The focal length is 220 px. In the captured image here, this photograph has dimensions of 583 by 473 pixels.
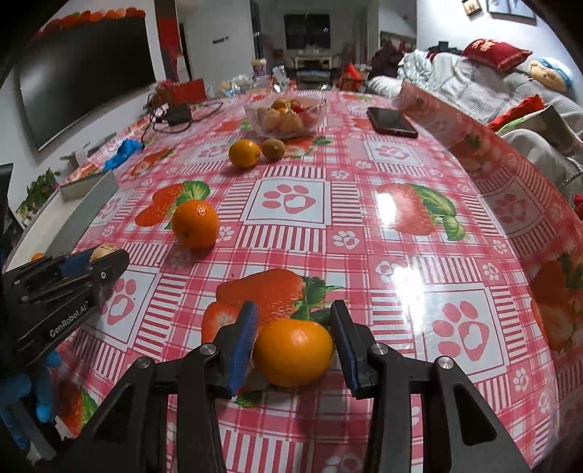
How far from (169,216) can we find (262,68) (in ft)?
3.816

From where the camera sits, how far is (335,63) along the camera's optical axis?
4.012 metres

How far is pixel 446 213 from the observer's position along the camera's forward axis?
0.585ft

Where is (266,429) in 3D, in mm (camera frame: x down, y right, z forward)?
(89, -13, 84)

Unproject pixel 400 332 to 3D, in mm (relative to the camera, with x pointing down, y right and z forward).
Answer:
(49, 62, 114)

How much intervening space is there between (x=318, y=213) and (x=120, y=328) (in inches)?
7.18

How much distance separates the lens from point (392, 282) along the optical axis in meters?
0.137

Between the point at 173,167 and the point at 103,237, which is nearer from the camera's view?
the point at 103,237

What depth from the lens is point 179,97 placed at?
183.8cm

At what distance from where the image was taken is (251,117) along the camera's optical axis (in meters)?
0.280

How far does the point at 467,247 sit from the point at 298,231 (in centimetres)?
14.6

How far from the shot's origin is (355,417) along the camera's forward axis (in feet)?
0.280

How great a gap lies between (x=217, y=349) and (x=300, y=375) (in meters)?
0.036

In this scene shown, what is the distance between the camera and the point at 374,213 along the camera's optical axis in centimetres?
18.1

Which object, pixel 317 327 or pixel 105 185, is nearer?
pixel 317 327

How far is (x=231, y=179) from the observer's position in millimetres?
231

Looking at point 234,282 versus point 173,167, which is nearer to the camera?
point 234,282

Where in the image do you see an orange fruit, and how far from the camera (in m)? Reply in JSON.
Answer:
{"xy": [292, 352], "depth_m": 0.083}
